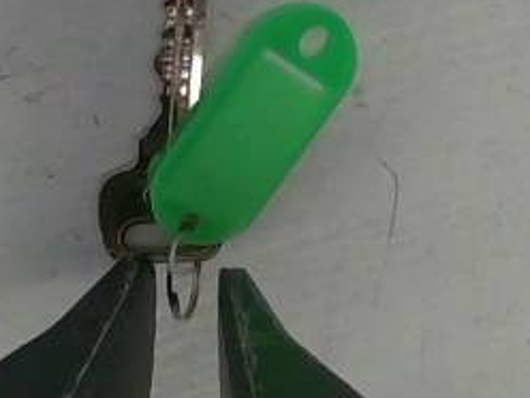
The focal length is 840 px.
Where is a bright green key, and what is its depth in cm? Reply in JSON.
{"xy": [289, 69], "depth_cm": 14.6}
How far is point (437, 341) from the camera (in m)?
0.189
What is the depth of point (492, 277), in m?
0.184
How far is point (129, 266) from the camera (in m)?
0.142
